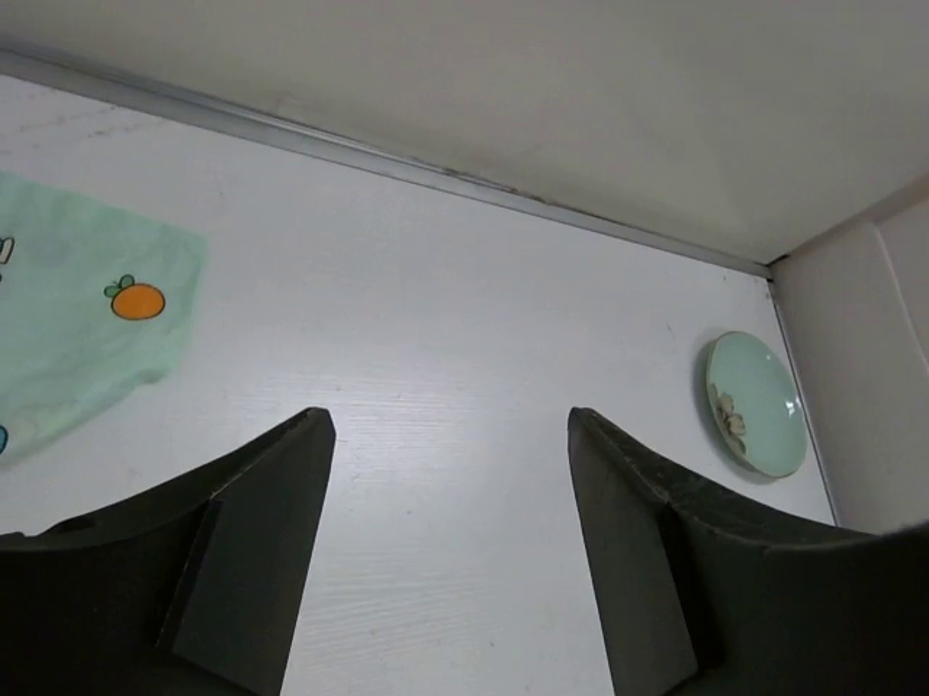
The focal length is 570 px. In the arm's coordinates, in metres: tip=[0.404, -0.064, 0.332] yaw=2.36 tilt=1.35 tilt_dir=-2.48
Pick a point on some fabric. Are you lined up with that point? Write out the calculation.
Fabric: at (97, 279)
Spot straight below the gripper: (238, 542)
Gap right in the image ≈ -0.125 m
Gap up in the image ≈ 0.174 m
Image right, in the arm's axes = (cos(yaw), sin(yaw)) = (cos(2.36), sin(2.36)) = (-0.710, 0.704)
Image up, in the arm's axes = (-sin(yaw), cos(yaw)) = (-0.704, -0.710)
Move = gap right × image right + gap up × image up = -0.125 × (-0.710, 0.704) + 0.174 × (-0.704, -0.710) = (-0.034, -0.212) m
Target = tip + move = (0.404, -0.064) + (-0.034, -0.212) = (0.370, -0.276) m
Length of the move = √((-0.034)² + (-0.212)²) = 0.215 m
Lined up (within 0.02 m)? 0.215 ≥ 0.02, so no
